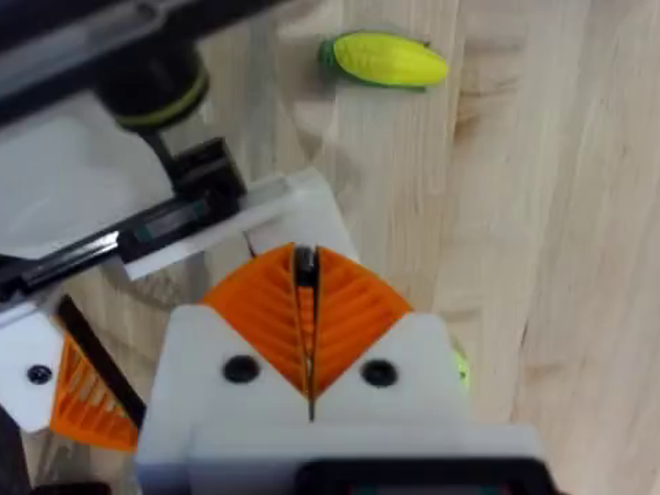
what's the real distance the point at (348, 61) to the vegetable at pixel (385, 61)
25 mm
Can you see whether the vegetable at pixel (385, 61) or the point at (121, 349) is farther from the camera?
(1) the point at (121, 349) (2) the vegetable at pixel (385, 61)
(1) the point at (121, 349)
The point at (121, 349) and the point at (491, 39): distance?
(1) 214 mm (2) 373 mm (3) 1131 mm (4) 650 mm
(2) 373 mm
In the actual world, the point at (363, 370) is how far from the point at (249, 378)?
27 mm
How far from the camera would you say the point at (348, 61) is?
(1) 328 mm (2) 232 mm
(1) 328 mm
